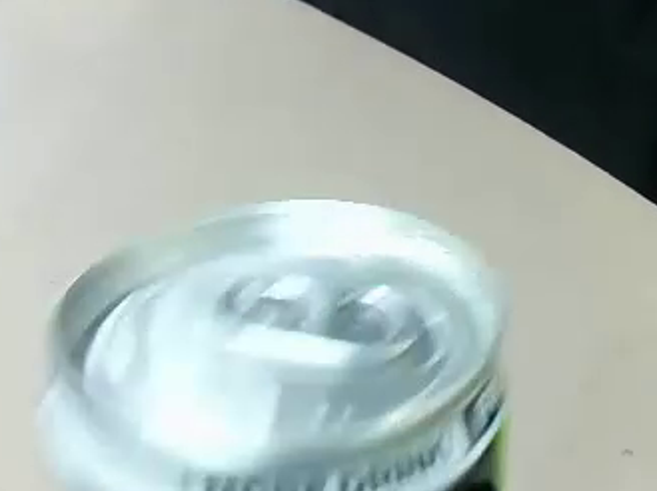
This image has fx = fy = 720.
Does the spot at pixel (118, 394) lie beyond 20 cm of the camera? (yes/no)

No

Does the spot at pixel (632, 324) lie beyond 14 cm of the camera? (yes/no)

Yes

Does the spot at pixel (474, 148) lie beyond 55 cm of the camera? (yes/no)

No

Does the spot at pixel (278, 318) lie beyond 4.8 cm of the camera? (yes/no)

Yes

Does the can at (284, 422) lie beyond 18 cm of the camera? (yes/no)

No

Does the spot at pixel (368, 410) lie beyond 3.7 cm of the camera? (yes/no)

Yes

